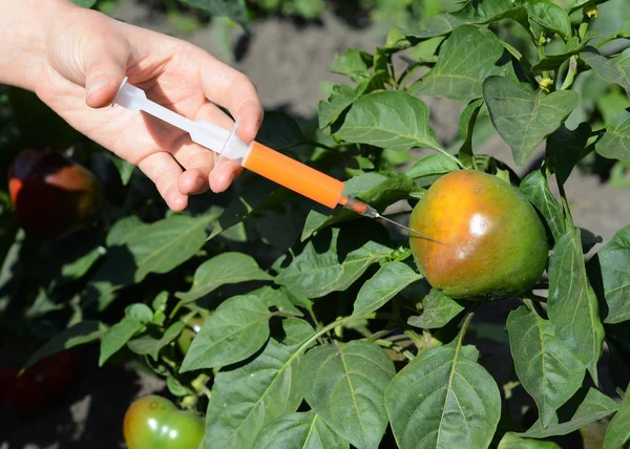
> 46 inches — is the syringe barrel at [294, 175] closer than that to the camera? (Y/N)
Y
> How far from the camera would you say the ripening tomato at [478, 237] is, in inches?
19.7 inches
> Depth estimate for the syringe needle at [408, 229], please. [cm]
52.2 centimetres
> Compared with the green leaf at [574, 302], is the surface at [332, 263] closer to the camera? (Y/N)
N
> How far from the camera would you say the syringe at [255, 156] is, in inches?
20.8 inches
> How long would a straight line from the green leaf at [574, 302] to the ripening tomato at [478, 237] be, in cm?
5.5 centimetres
